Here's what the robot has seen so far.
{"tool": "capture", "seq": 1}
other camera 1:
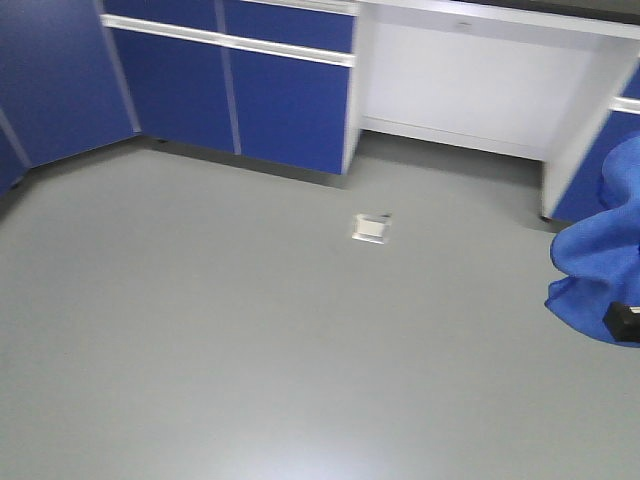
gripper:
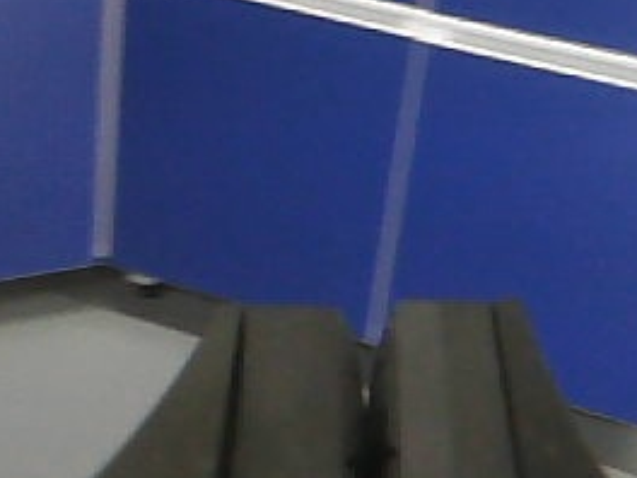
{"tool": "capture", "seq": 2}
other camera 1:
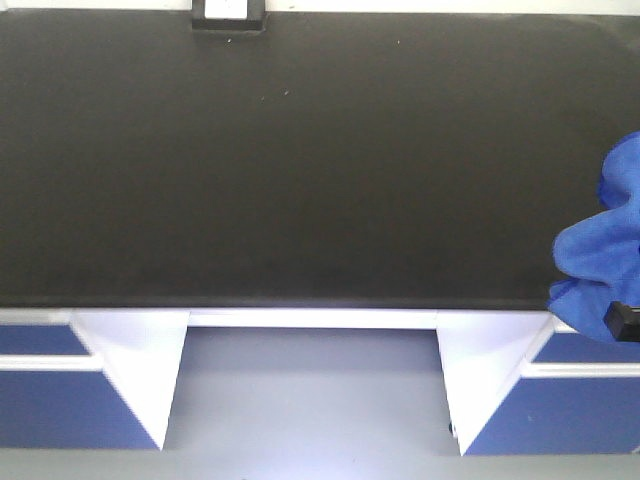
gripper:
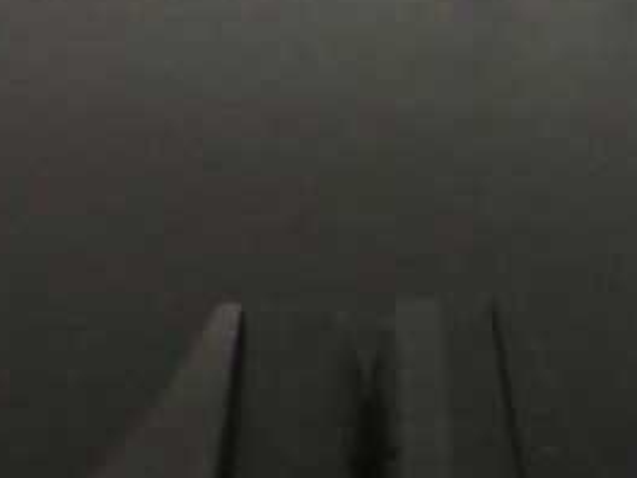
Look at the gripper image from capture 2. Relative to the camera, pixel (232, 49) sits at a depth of sixty-three centimetres.
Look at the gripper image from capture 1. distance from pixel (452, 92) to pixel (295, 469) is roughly one hundred twenty-nine centimetres
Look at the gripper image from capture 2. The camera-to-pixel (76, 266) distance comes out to forty-five centimetres.
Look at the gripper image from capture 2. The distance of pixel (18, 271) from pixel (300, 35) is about twenty-seven centimetres.
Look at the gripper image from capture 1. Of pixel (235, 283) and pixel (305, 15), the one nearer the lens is pixel (305, 15).
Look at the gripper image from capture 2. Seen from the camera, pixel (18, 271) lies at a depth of forty-four centimetres.
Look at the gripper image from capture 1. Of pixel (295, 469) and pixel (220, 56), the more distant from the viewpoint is pixel (220, 56).
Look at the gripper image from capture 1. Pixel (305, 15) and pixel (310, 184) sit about twenty-two centimetres from each other.
